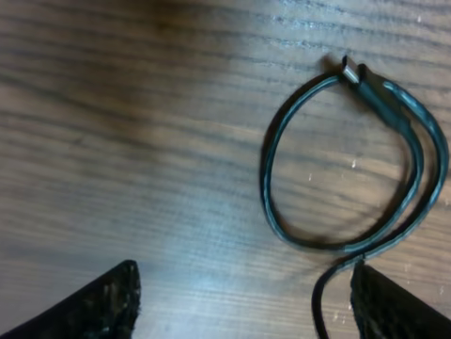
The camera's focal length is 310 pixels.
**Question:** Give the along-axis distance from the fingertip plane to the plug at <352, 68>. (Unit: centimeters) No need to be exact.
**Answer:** 5 cm.

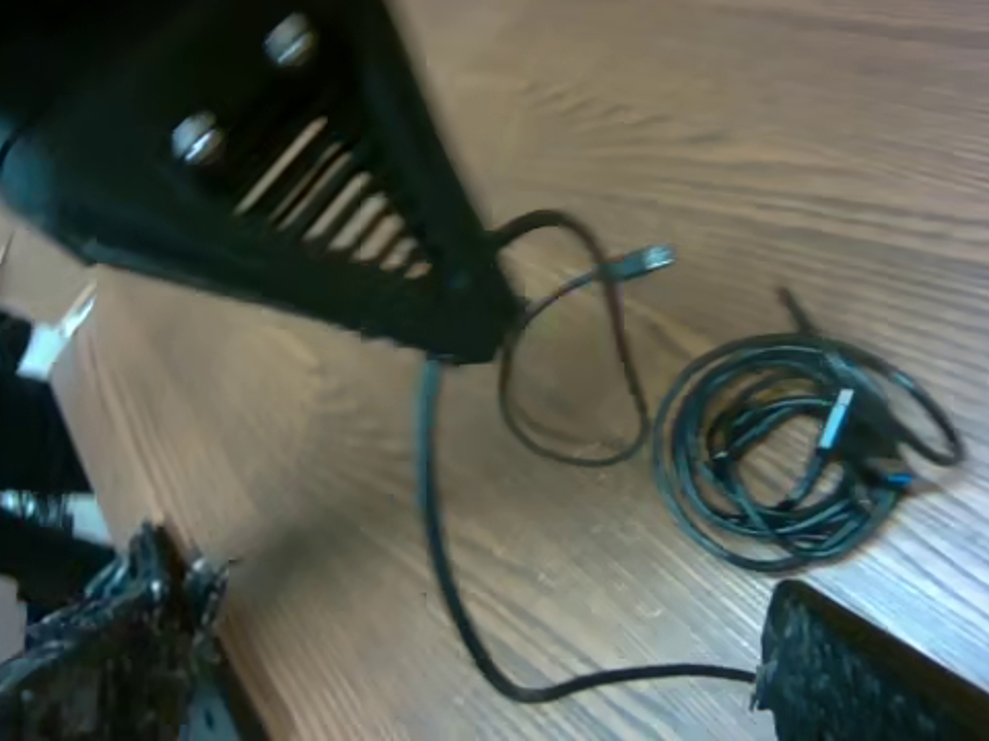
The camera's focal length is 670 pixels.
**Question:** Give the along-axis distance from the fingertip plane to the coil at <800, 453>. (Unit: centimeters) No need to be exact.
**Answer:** 20 cm.

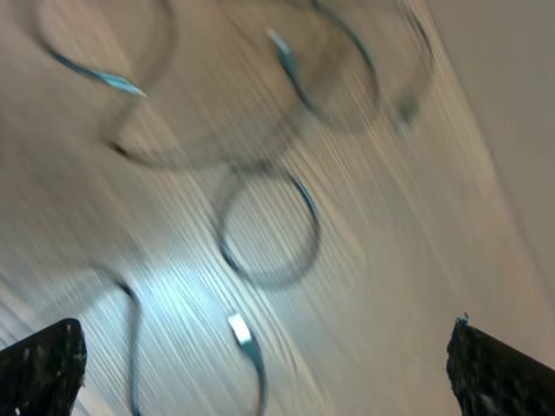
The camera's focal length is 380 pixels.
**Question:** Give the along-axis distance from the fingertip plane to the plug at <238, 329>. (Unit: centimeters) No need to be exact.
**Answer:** 20 cm.

